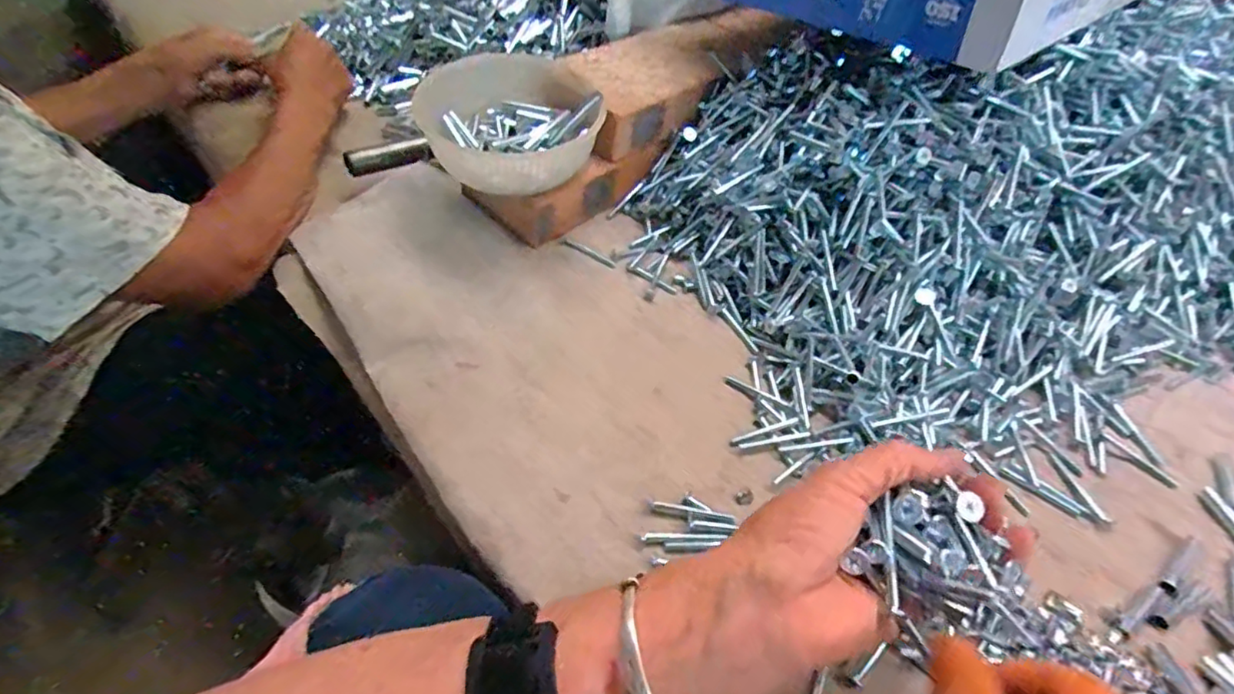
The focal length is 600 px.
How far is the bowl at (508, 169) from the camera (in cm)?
52.3
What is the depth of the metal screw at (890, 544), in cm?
25.8
